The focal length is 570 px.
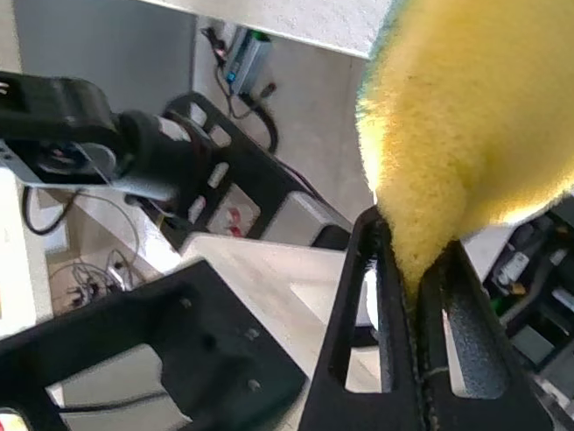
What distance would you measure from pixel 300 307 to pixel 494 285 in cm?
87.6

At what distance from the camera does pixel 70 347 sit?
260 mm

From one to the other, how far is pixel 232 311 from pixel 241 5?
1.166 feet

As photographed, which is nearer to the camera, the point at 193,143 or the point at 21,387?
the point at 21,387

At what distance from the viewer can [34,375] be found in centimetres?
25.4

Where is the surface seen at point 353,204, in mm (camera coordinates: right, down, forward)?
(198, -32, 1647)

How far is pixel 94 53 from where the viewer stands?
175.9cm

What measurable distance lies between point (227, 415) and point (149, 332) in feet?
0.242

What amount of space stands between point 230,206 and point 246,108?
4.450 feet

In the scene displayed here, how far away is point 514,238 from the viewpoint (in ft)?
3.399

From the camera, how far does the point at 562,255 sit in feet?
3.209

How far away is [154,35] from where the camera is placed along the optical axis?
1878mm

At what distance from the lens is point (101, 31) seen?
175.3cm

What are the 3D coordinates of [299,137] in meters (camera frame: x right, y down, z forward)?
(0.046, -0.240, 1.776)

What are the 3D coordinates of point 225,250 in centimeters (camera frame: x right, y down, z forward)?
(-3.3, 1.9, 32.1)

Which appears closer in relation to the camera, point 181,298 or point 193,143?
point 181,298

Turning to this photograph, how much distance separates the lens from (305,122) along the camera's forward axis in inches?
68.72

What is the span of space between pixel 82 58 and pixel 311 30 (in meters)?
1.443

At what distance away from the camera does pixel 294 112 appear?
1771 mm

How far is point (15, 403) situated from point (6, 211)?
1138mm
